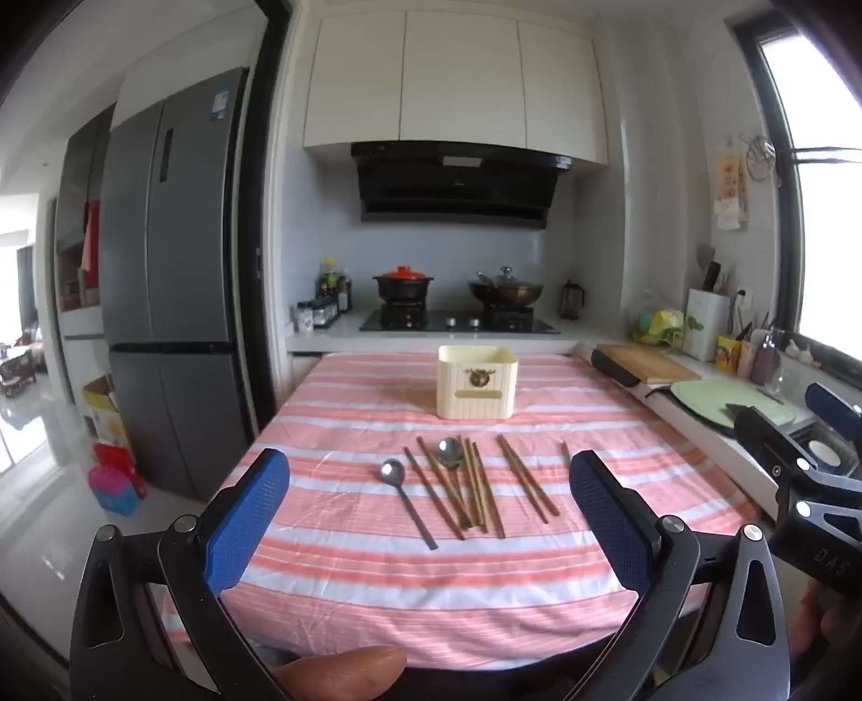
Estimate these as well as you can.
How wide must the gripper open to fit around the cream utensil box seen at (477,378)?
A: 8.0 cm B: 16.1 cm
B: 16.1 cm

what's the real distance the fridge seen at (166,232) to the metal spoon seen at (393,468)
A: 119.2 cm B: 14.1 cm C: 58.5 cm D: 28.7 cm
A: 119.2 cm

